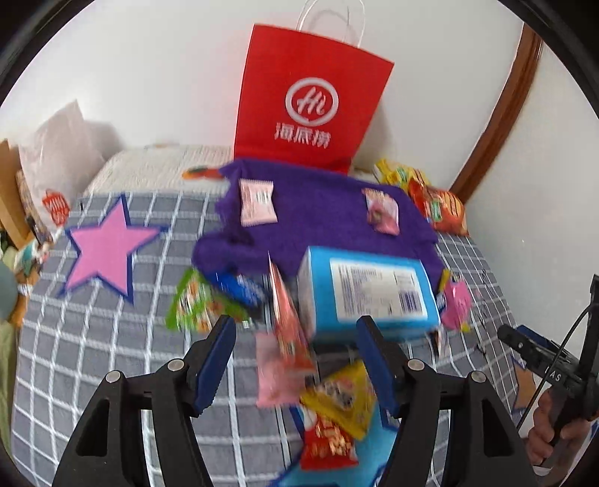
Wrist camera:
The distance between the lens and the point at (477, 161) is 50.3 centimetres.
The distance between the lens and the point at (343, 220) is 36.6 centimetres.
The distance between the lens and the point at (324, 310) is 19.6 centimetres.
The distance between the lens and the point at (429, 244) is 34.5 centimetres.
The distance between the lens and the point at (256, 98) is 28.7 centimetres.
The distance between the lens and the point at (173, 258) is 24.9 centimetres.
